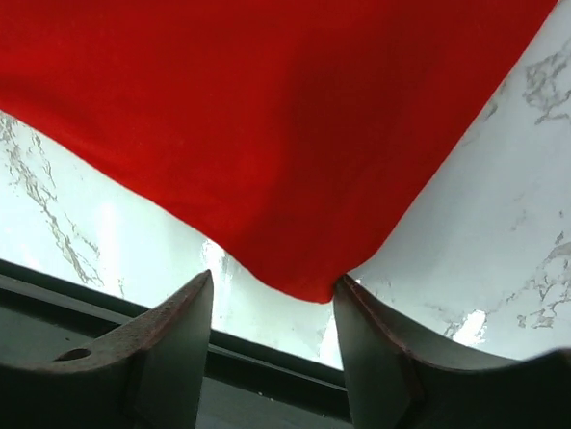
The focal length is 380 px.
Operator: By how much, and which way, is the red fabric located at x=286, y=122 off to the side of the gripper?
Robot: Right by 5 mm
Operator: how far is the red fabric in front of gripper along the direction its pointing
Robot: 24 mm
